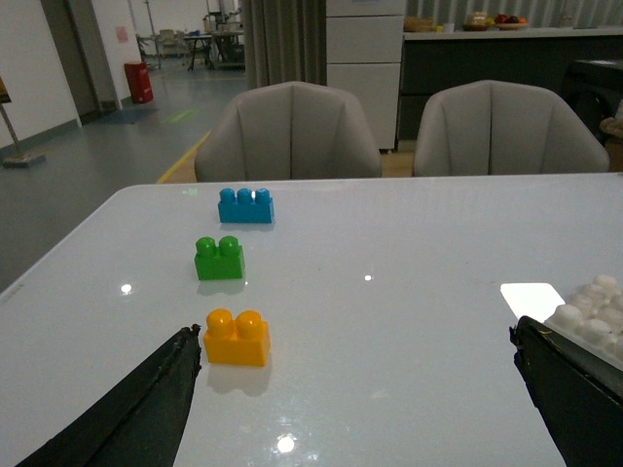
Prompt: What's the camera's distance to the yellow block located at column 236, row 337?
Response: 0.40 metres

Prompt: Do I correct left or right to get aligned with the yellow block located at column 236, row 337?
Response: left

